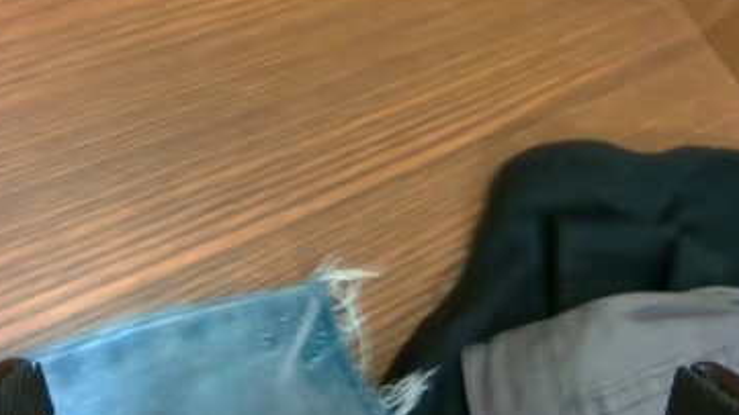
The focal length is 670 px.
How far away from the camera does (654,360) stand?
232mm

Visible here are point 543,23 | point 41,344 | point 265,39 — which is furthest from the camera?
point 543,23

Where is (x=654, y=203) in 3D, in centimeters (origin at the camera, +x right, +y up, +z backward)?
(11.4, 0.2, -26.8)

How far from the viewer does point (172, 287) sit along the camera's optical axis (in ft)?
0.805

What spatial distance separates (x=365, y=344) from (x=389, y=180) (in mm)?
68

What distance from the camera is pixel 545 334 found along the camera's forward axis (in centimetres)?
24.1

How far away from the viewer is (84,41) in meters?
0.267

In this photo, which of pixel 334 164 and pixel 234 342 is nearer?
pixel 234 342

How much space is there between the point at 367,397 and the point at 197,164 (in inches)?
4.34

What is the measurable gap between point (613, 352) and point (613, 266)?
36 mm

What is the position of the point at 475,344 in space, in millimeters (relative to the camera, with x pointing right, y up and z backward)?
(39, -50, -248)

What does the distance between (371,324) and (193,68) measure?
0.128 m

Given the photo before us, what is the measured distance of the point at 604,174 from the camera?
0.881ft

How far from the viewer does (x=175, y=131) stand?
264mm

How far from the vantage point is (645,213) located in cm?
26.5

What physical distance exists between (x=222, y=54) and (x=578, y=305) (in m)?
0.176

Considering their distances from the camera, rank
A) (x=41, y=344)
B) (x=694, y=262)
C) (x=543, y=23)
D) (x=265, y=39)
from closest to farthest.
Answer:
1. (x=41, y=344)
2. (x=694, y=262)
3. (x=265, y=39)
4. (x=543, y=23)

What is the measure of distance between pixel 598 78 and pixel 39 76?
0.255m

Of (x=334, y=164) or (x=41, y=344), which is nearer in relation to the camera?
(x=41, y=344)

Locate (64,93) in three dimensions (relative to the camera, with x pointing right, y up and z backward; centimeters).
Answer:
(-12.1, 4.6, -25.8)

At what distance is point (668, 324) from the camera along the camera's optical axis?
0.236 m

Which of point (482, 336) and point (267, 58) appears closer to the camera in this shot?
point (482, 336)

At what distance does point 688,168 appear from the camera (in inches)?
11.35
